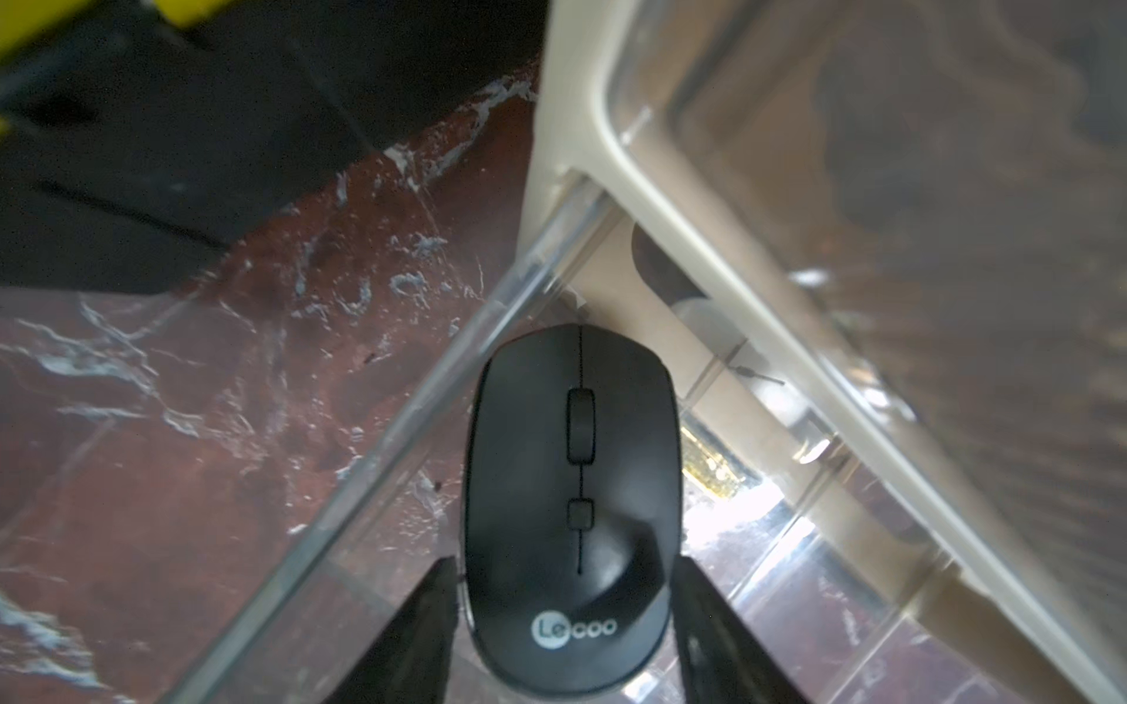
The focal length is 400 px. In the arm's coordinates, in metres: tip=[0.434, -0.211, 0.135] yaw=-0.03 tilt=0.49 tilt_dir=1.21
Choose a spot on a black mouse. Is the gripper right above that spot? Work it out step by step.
Black mouse: at (573, 476)
Going straight down, the gripper lands at: (563, 573)
Offset right in the image ≈ 0.002 m
Offset up in the image ≈ 0.021 m
Image right, in the arm's axes = (cos(yaw), sin(yaw)) = (cos(-0.03), sin(-0.03)) = (1.000, -0.030)
Image up, in the arm's axes = (-sin(yaw), cos(yaw)) = (0.030, 1.000)
Move = offset right · image right + offset up · image up = 0.002 · (1.000, -0.030) + 0.021 · (0.030, 1.000) = (0.003, 0.021) m
New position = tip + move = (0.434, -0.211) + (0.003, 0.021) = (0.437, -0.190) m
Length of the move = √(0.003² + 0.021²) = 0.021 m
Lined up (within 0.02 m)? 0.021 ≥ 0.02, so no
